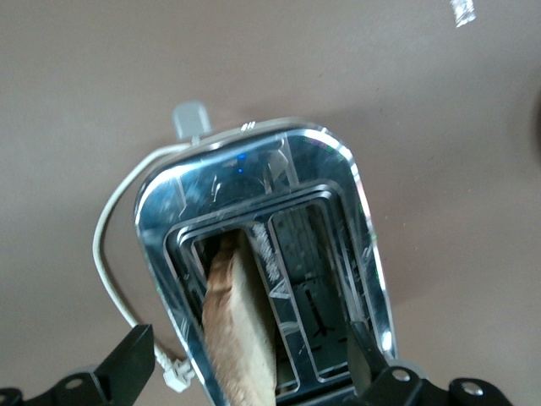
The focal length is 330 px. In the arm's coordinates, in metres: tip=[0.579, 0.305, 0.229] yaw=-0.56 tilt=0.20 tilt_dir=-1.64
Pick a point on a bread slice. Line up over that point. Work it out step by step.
Bread slice: pixel (239, 325)
Spot straight below the gripper: (248, 256)
Error right in the image: about -0.008 m
Error up in the image: about -0.018 m
Image right, in the arm's axes = (cos(yaw), sin(yaw)) = (cos(-0.56), sin(-0.56)) = (0.847, -0.531)
Image up, in the arm's axes = (-sin(yaw), cos(yaw)) = (0.531, 0.847)
Move = error right * image right + error up * image up = -0.008 * (0.847, -0.531) + (-0.018) * (0.531, 0.847) = (-0.016, -0.011) m
Goal = tip + move = (0.579, 0.305) + (-0.016, -0.011) = (0.563, 0.294) m
Length of the move = sqrt((-0.016)^2 + (-0.011)^2) = 0.019 m
Lined up to begin with (within 0.02 m)? 0.019 < 0.02, so yes
